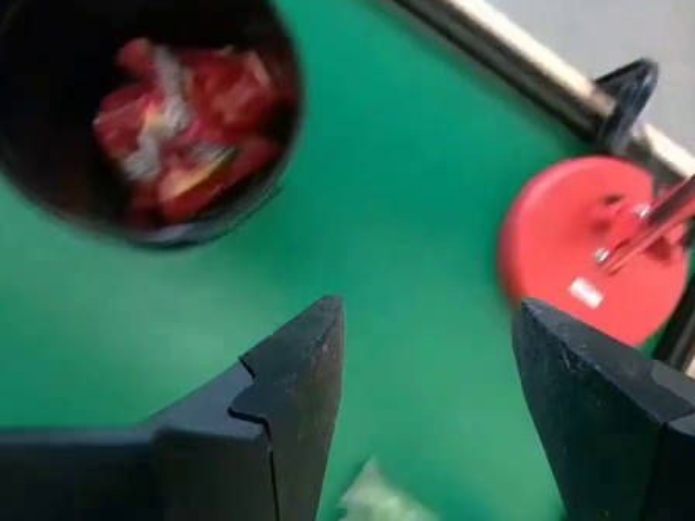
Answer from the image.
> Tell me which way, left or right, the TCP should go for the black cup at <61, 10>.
Left.
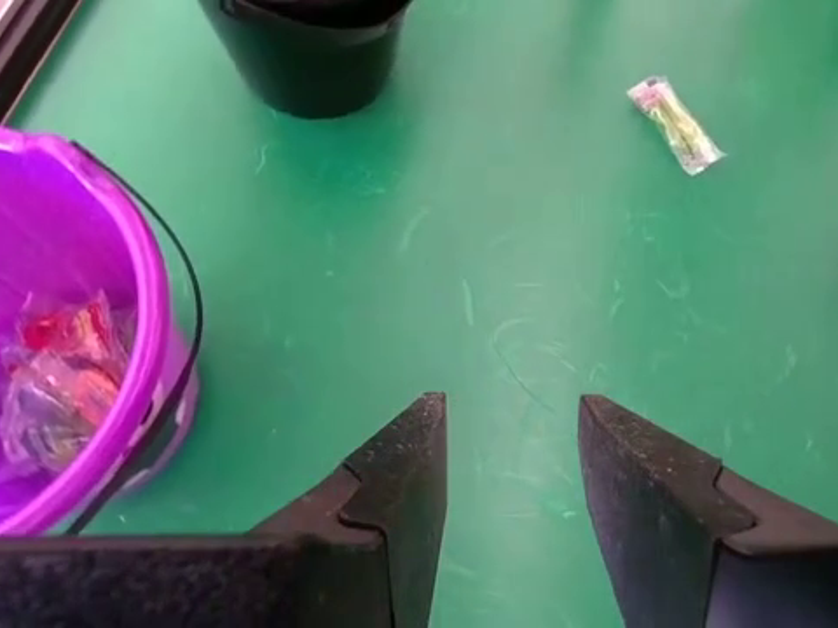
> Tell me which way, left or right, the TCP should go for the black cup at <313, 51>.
Left.
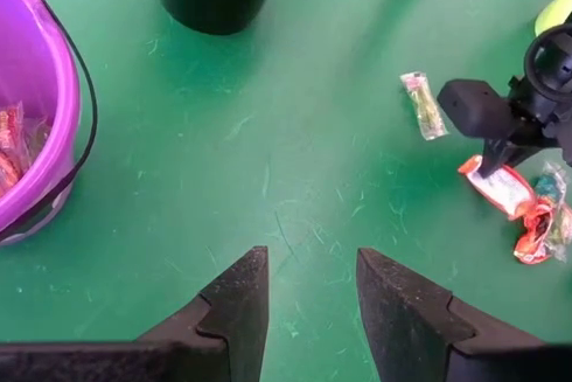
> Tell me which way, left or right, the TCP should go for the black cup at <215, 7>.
Left.
